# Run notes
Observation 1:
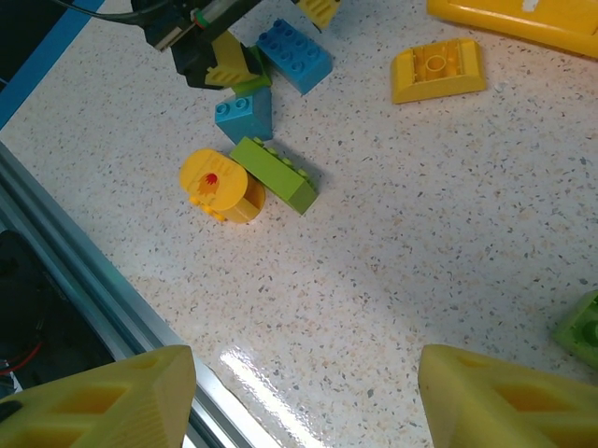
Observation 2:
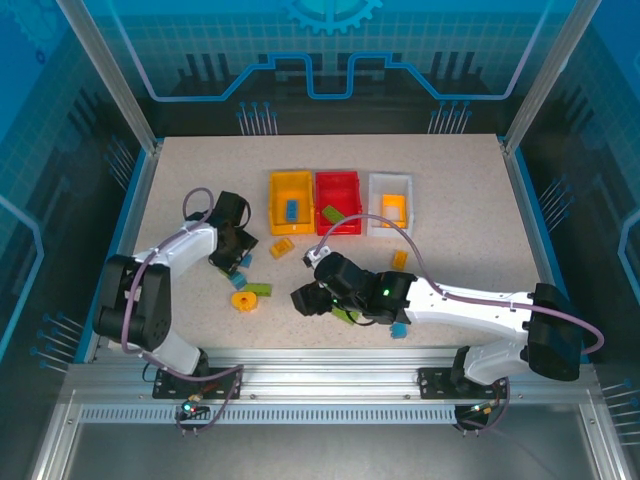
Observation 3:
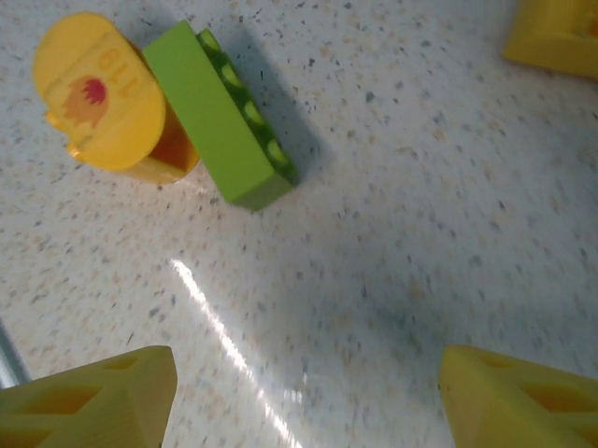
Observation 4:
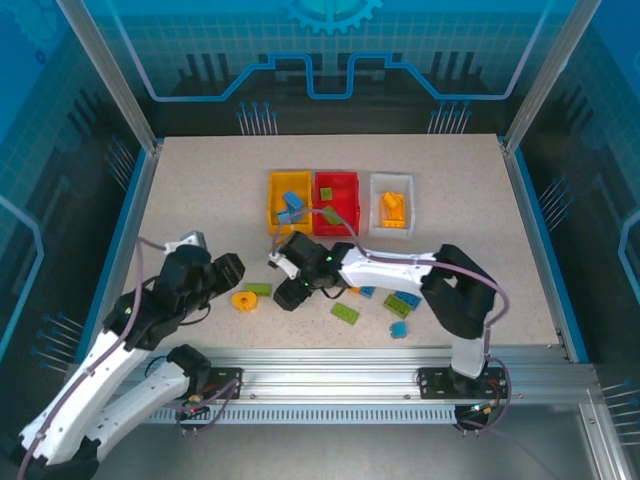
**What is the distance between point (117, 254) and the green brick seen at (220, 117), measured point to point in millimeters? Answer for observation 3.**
82mm.

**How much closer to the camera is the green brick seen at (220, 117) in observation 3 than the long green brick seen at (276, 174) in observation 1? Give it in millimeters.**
134mm.

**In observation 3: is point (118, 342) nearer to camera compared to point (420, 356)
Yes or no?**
No.

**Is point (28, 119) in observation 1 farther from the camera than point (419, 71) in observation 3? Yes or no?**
Yes.

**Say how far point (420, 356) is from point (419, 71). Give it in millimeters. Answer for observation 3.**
107mm.

